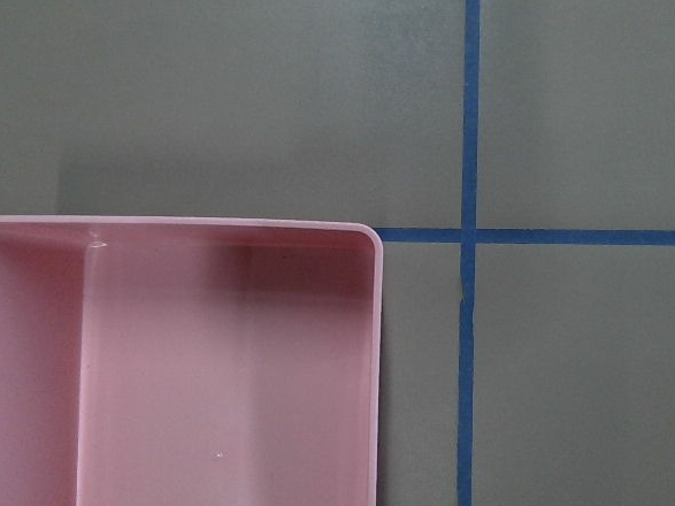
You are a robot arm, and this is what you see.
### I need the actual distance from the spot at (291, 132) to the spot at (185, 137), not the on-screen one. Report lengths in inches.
The actual distance between the spot at (291, 132) and the spot at (185, 137) is close to 3.2 in.

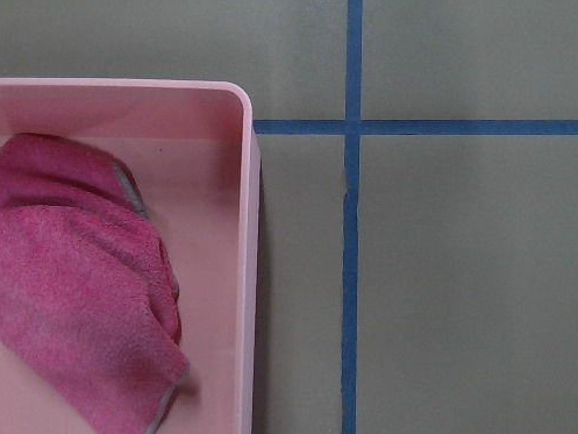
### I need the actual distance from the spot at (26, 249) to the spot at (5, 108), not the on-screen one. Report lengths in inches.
The actual distance between the spot at (26, 249) and the spot at (5, 108) is close to 3.4 in.

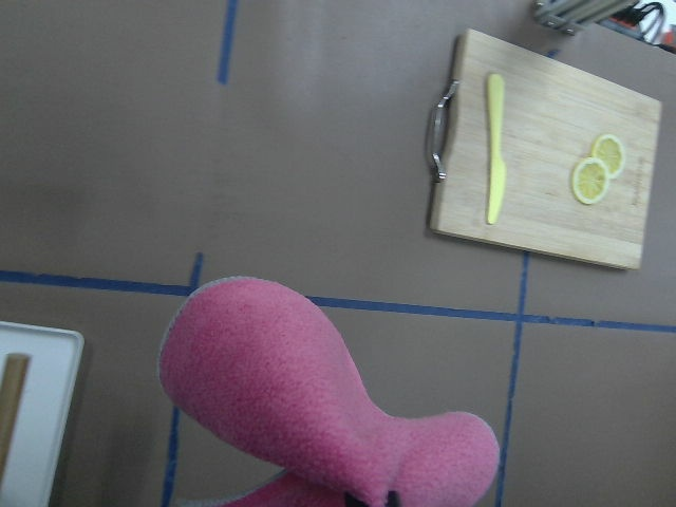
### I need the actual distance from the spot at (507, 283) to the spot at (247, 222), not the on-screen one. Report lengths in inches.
The actual distance between the spot at (507, 283) and the spot at (247, 222) is close to 13.1 in.

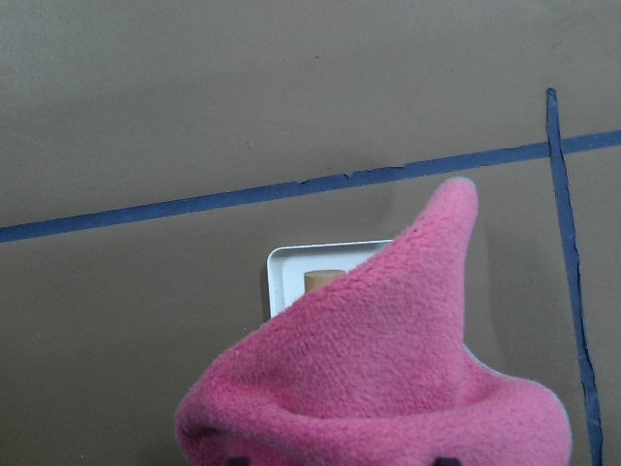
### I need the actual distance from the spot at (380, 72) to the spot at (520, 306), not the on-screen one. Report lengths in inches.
The actual distance between the spot at (380, 72) and the spot at (520, 306) is close to 7.0 in.

